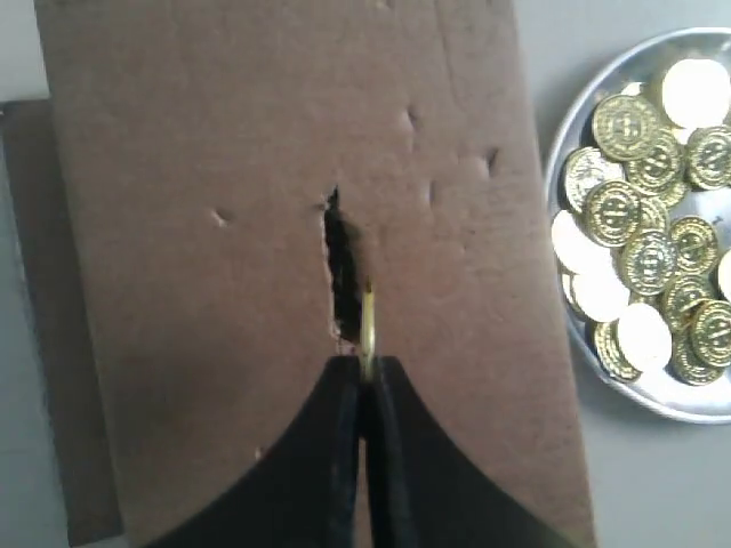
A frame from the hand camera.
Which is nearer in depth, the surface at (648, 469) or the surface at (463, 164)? The closer one is the surface at (463, 164).
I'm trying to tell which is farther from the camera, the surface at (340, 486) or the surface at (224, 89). The surface at (224, 89) is farther.
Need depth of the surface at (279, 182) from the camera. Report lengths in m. Maybe 0.154 m.
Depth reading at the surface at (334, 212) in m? The depth is 0.156 m.
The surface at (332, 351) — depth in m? 0.156 m, roughly.
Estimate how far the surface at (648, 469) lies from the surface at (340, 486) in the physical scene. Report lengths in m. Somewhere around 0.279 m.
